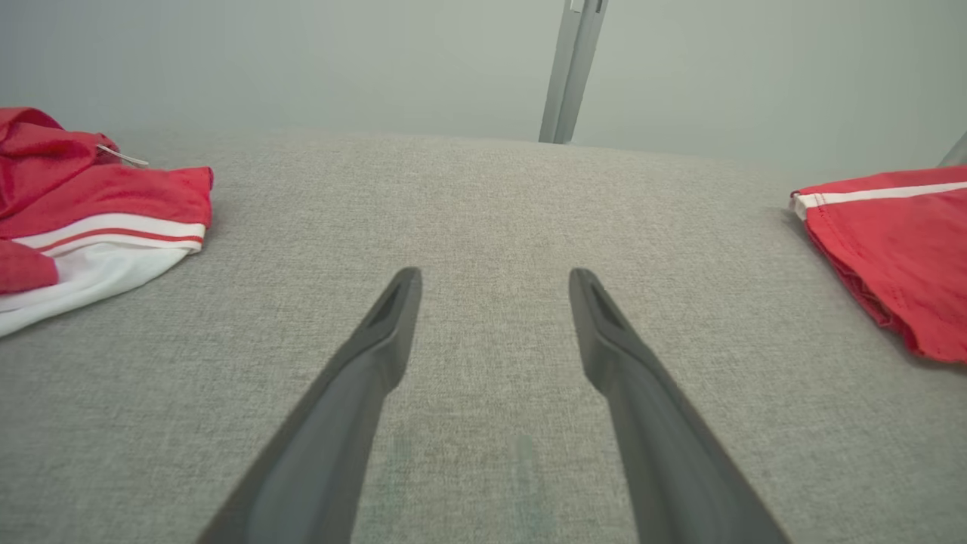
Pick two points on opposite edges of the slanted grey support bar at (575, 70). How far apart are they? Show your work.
Physical span ≈ 7.1 cm
Edge pixels: (552, 66), (589, 73)
Span in pixels = √((589 - 552)² + (73 - 66)²) = 38 px
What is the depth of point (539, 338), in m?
0.184
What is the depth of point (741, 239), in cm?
26.7
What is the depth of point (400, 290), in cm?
9.5
